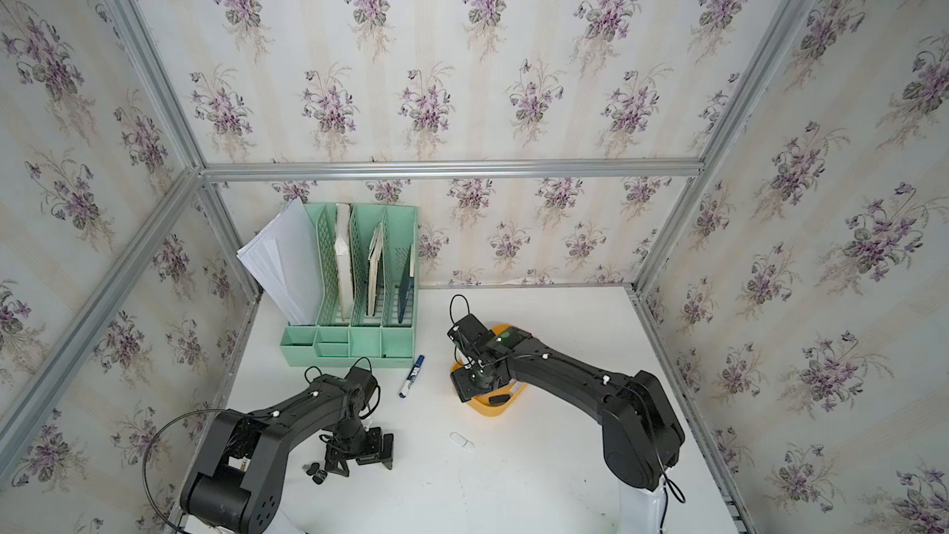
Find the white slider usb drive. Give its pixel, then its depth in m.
(431, 484), 0.859 m
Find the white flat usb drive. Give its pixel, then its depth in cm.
(506, 441), 92.3 cm
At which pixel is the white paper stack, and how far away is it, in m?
(285, 257), 0.971 m
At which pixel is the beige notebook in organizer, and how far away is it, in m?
(376, 245), 1.030 m
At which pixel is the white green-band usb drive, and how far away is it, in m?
(467, 429), 0.930 m
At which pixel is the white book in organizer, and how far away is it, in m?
(344, 242), 0.945 m
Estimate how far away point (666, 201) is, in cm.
105.7
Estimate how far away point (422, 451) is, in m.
0.914
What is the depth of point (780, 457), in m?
0.789
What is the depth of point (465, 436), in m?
0.925
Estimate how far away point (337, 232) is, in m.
0.967
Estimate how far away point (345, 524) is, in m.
0.870
